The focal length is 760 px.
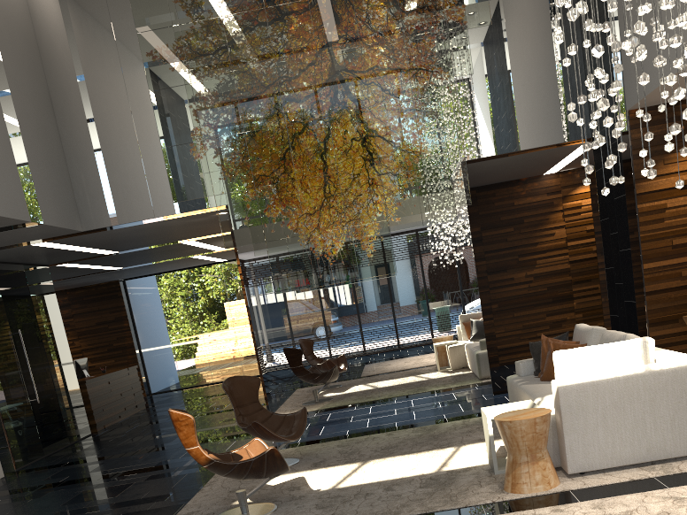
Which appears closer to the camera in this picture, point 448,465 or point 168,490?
point 448,465

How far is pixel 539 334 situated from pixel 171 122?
21.4 ft

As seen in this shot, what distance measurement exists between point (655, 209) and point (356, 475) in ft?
13.7

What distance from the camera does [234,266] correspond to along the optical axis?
1885cm

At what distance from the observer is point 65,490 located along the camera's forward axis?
26.2ft

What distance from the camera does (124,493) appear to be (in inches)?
287

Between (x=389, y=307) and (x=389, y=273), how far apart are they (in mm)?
996

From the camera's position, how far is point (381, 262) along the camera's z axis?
8.60m

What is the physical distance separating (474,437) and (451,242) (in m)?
3.06

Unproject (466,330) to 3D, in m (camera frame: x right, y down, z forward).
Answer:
(1.50, 0.87, 9.42)

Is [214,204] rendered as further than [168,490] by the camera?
Yes

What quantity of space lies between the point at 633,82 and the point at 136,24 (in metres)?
5.03

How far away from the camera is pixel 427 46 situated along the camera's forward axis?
28.4 ft

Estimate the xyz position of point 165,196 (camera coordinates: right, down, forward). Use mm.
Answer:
(-2112, -687, 9710)

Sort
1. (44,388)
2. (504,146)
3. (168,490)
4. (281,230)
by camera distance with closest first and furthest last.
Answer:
(168,490) → (281,230) → (504,146) → (44,388)

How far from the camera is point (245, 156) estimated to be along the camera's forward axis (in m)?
8.73

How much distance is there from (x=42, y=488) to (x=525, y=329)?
7.55 meters

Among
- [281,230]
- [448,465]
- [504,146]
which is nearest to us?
[448,465]

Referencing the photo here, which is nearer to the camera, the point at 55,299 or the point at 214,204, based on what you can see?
the point at 214,204

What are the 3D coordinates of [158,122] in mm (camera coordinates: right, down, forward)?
(-1942, -1359, 8804)

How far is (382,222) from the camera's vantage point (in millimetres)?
8615

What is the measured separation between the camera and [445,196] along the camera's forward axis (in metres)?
8.58

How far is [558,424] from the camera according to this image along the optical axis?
205 inches
